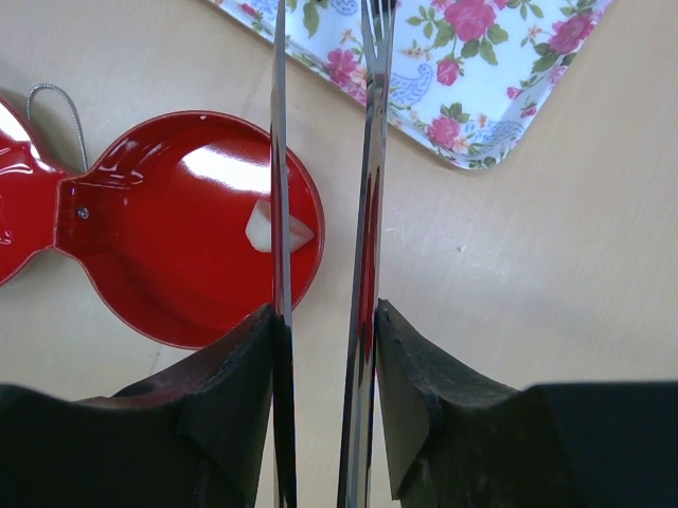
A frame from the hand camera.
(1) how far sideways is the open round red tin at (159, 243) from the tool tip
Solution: Left by 9 centimeters.
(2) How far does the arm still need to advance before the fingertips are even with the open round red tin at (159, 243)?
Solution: 7 centimeters.
